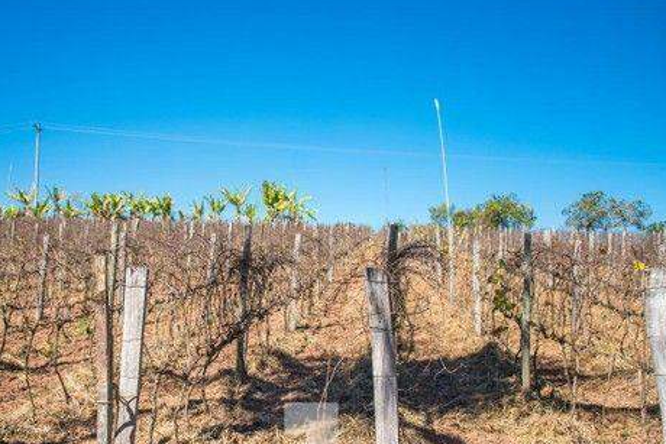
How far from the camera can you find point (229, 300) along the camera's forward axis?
8.91 m

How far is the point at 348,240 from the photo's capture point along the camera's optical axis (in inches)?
913

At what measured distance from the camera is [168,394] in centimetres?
744

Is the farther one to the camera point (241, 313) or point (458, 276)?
point (458, 276)

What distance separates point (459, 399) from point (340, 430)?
2.32 meters

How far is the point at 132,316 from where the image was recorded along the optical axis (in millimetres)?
4210

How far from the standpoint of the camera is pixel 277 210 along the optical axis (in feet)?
120

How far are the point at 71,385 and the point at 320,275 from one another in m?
7.05

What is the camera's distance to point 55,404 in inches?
270

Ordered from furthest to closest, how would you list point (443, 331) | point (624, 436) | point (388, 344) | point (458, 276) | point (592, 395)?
point (458, 276), point (443, 331), point (592, 395), point (624, 436), point (388, 344)

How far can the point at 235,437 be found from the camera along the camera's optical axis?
236 inches

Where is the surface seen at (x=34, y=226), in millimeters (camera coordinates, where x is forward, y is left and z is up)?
(22835, 14303, -222)

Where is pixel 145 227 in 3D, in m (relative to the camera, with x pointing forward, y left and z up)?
(22.71, 8.79, -0.29)

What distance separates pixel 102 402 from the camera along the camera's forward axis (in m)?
3.92

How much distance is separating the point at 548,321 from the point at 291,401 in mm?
7684

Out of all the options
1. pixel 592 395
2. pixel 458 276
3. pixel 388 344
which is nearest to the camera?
pixel 388 344

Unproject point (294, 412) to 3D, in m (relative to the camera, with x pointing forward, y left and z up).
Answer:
(6.88, 0.55, -2.71)

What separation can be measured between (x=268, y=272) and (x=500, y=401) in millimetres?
4007

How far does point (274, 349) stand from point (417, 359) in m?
2.84

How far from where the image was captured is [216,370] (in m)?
8.52

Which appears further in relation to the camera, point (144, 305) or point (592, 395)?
point (592, 395)

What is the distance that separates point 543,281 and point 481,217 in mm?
58147

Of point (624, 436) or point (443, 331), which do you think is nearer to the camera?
point (624, 436)
